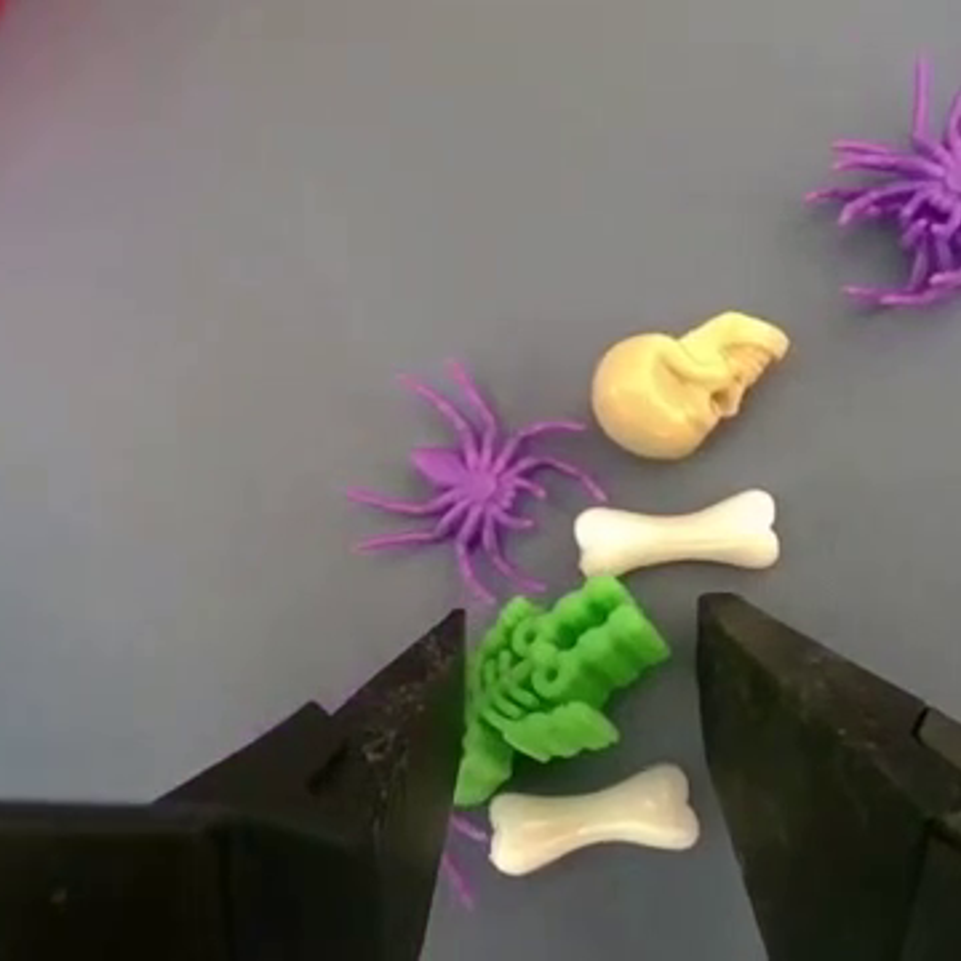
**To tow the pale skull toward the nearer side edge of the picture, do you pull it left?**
no

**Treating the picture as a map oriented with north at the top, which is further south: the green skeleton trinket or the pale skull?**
the green skeleton trinket

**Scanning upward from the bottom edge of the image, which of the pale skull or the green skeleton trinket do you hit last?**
the pale skull

